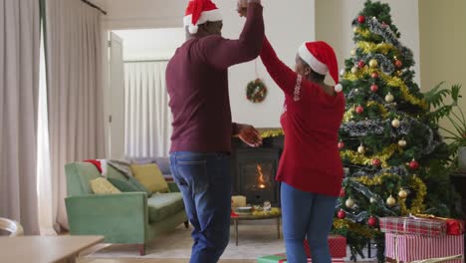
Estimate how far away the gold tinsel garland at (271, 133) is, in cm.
669.1
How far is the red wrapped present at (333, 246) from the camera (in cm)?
375.6
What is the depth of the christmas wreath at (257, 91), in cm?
698.4
